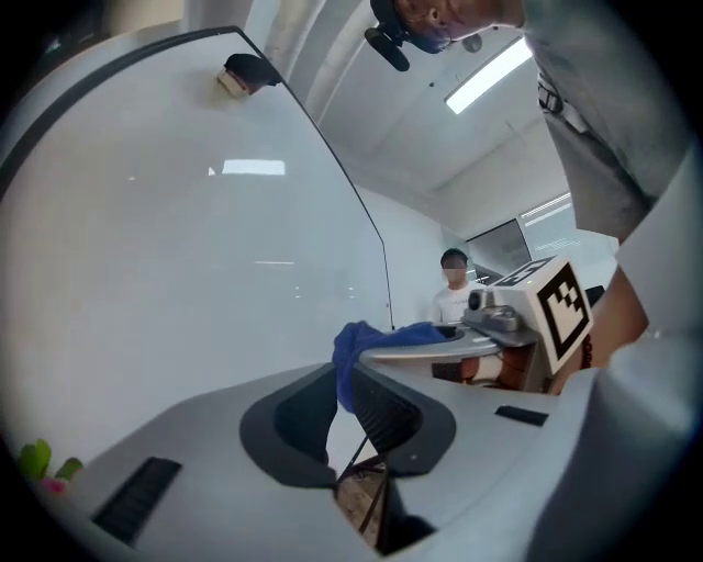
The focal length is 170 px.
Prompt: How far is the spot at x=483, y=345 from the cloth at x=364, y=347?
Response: Approx. 8.5 centimetres.

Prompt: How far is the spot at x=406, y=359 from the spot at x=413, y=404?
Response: Approx. 4.2 centimetres.

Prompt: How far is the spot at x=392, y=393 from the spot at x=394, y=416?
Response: Approx. 1.3 centimetres.

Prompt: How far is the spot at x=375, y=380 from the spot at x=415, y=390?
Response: Approx. 2.2 centimetres.

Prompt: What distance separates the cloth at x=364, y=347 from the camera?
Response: Approx. 12.0 centimetres.

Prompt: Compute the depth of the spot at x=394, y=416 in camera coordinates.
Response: Approx. 6.4 centimetres.

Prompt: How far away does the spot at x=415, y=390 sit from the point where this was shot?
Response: Approx. 6.5 centimetres.

